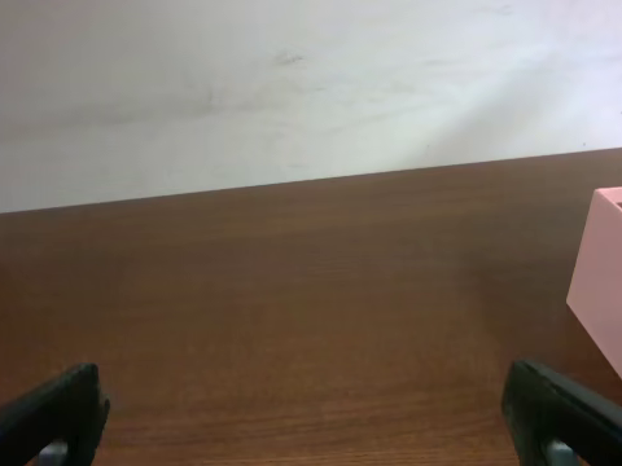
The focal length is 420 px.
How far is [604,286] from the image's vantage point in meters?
0.29

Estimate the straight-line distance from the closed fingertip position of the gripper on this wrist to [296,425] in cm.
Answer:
20.4

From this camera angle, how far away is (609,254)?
0.929ft

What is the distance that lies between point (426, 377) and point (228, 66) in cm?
45.1

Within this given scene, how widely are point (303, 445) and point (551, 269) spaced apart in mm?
274

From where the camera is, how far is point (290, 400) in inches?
11.58

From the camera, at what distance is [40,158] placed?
24.11 inches

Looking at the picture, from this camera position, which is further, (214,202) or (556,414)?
(214,202)

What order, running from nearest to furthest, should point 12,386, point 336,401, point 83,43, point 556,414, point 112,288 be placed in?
point 556,414 < point 336,401 < point 12,386 < point 112,288 < point 83,43

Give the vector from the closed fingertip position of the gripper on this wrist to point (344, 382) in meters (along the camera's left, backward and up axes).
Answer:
(-0.025, -0.207, -0.074)

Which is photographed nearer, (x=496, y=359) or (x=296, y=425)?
(x=296, y=425)

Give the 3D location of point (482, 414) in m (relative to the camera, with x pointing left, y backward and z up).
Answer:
(-0.110, -0.268, -0.116)

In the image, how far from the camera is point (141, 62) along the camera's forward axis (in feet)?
1.80

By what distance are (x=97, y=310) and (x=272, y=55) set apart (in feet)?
1.22

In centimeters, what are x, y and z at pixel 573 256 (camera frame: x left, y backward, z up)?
(-24.8, -39.7, -2.3)

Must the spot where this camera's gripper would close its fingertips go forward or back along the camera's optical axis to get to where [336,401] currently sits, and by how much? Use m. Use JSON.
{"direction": "forward", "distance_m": 0.194}

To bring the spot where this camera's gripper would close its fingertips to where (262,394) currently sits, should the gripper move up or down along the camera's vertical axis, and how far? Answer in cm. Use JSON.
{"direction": "down", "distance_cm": 8.2}

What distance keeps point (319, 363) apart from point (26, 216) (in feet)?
1.82

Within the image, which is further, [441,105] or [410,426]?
[441,105]

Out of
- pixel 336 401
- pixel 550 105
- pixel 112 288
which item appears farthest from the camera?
pixel 550 105

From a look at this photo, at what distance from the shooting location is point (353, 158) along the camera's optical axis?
612 mm

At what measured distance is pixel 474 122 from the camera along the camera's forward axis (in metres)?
0.58

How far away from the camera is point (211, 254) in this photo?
47.7cm

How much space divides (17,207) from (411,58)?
62.9 centimetres

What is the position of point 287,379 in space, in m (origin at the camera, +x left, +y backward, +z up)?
(0.018, -0.311, -0.109)

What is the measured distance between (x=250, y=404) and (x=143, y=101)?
0.45m

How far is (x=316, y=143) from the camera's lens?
0.60 m
